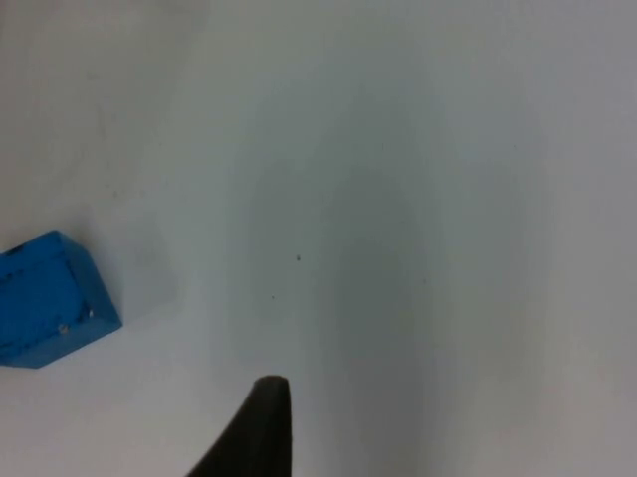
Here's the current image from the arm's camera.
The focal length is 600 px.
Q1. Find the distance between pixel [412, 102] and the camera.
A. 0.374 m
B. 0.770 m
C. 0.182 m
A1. A. 0.374 m

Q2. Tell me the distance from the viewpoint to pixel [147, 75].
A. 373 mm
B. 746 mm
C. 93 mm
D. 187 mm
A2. A. 373 mm

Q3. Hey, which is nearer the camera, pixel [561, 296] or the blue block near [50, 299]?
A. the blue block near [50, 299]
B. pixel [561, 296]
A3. A. the blue block near [50, 299]

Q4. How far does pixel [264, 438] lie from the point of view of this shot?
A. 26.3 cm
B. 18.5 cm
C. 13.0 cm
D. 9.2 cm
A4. D. 9.2 cm

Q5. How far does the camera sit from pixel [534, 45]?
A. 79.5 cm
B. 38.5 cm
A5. B. 38.5 cm

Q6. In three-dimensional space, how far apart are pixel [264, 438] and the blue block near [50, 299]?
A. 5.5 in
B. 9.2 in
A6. B. 9.2 in

